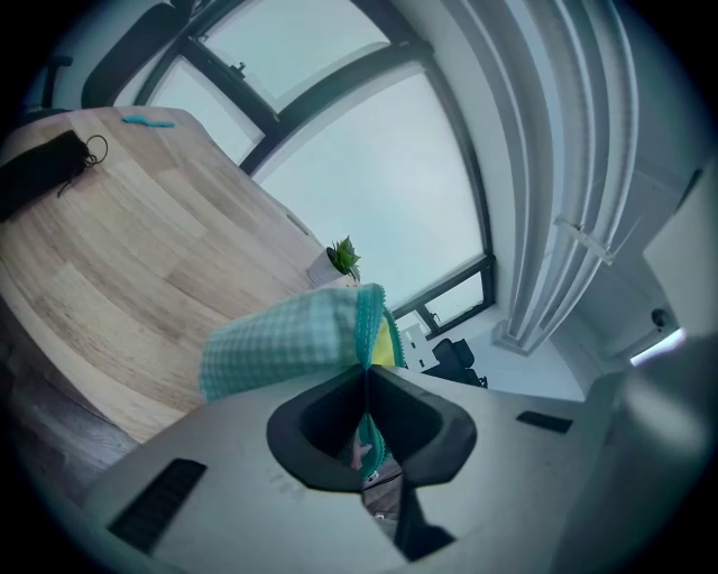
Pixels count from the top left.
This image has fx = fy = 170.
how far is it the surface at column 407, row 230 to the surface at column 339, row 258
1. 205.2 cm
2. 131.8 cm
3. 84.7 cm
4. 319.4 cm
3
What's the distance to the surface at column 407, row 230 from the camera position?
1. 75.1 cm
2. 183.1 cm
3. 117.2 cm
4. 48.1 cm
3
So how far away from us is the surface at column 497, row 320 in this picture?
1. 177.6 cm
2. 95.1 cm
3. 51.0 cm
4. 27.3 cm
1
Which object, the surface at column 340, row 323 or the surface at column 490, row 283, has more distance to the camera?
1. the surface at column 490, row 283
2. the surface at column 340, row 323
1
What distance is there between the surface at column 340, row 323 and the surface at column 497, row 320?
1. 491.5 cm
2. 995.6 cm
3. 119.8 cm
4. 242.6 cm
4
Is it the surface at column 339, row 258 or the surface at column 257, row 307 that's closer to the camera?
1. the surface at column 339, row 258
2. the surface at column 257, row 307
2
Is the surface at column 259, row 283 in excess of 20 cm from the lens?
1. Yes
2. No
1
